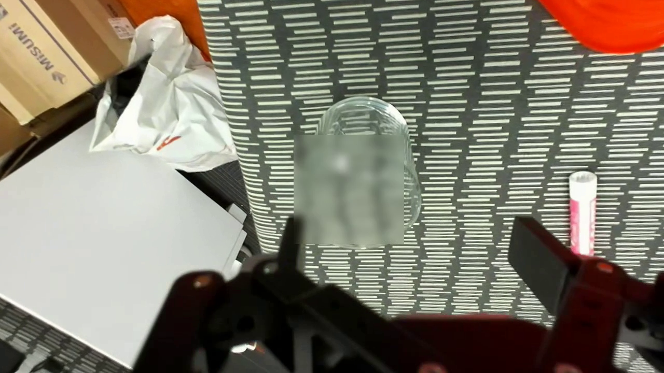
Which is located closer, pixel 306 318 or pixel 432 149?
pixel 306 318

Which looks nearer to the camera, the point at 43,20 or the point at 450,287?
the point at 450,287

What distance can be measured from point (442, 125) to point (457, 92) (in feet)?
0.091

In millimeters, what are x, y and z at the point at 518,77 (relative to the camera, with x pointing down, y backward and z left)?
(-80, -275, -132)

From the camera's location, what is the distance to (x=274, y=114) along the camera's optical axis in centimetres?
31.0

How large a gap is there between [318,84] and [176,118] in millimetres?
552

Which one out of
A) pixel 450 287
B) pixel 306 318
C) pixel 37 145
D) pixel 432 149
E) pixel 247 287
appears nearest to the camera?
pixel 306 318

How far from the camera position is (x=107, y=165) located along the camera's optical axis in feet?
2.681

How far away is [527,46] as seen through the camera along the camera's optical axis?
26.3 centimetres

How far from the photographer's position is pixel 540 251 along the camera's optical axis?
0.135 meters

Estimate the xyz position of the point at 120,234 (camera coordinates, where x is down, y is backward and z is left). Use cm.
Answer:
(9.8, -78.1, 44.2)

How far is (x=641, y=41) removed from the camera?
247mm

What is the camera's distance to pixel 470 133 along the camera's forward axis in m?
0.304

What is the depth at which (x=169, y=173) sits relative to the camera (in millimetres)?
941

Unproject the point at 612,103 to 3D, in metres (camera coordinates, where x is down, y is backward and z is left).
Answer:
(-0.061, -0.278, -0.202)

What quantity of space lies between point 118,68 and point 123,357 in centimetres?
54.7

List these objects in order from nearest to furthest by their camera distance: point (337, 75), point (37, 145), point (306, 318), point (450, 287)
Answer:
point (306, 318)
point (337, 75)
point (450, 287)
point (37, 145)

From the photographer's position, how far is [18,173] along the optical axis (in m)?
0.680

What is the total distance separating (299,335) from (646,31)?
0.288m

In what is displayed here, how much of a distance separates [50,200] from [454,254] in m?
0.720

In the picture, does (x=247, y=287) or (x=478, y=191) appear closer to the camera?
(x=247, y=287)

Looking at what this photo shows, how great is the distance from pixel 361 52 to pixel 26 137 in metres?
0.806

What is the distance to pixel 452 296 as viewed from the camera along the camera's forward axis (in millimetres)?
405
